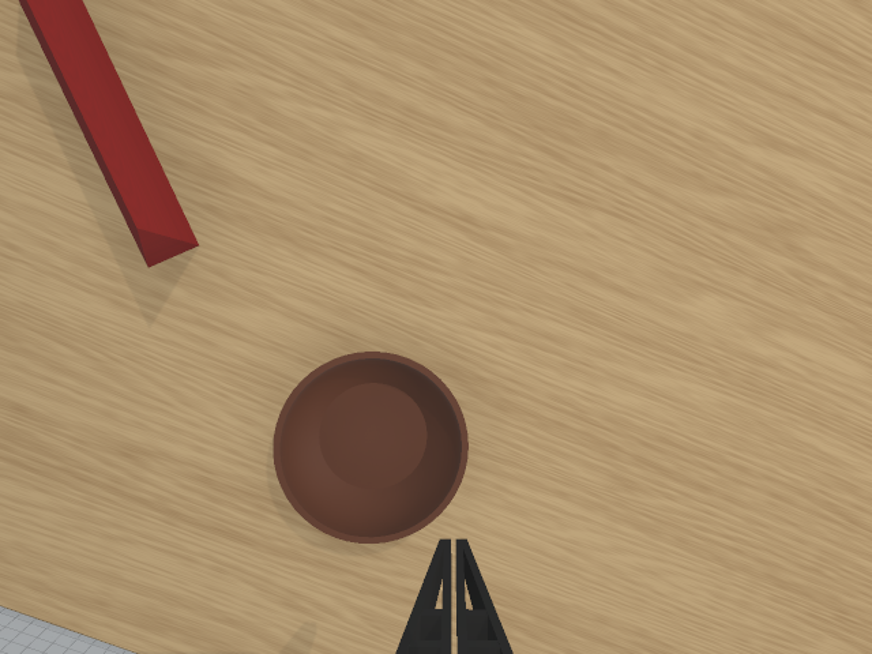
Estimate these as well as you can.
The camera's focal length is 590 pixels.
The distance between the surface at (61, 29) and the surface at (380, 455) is 234 millimeters.
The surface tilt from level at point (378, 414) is 0 degrees.
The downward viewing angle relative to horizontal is 85 degrees.
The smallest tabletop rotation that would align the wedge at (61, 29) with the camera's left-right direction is 66 degrees.
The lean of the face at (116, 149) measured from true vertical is 0 degrees.
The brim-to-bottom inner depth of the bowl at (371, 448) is 25 millimeters.
